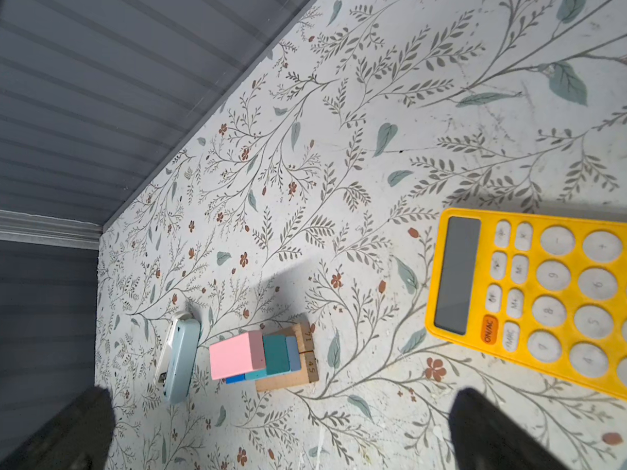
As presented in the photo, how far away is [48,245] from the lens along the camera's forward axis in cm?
76.1

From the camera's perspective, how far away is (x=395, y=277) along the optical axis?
298 millimetres

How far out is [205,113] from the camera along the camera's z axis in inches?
22.53

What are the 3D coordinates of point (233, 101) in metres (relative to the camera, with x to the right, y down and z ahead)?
(-0.120, -0.185, 0.487)

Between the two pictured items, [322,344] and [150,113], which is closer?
[322,344]

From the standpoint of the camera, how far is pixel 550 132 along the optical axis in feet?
0.785

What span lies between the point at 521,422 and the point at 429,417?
58 mm

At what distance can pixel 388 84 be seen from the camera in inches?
12.72

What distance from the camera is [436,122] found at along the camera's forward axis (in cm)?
28.9

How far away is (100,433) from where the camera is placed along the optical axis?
0.283 ft

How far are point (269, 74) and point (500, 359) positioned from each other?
1.251ft

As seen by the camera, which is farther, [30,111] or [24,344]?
[24,344]

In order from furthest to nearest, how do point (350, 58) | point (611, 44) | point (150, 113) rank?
point (150, 113) > point (350, 58) > point (611, 44)

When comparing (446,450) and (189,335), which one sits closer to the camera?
(446,450)

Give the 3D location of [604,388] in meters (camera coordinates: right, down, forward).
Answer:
(0.151, 0.074, 0.203)

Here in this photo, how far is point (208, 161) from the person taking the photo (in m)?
0.509

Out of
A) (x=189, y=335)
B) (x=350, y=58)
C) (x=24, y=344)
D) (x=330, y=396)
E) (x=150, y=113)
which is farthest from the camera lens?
(x=24, y=344)

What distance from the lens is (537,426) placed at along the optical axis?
22.9 centimetres

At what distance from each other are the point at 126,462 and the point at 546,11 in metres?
0.737

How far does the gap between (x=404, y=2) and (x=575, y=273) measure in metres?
0.257

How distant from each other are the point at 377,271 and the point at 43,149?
1.997ft

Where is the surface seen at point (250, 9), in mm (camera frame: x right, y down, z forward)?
(-84, -277, 428)

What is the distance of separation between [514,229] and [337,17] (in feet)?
0.926
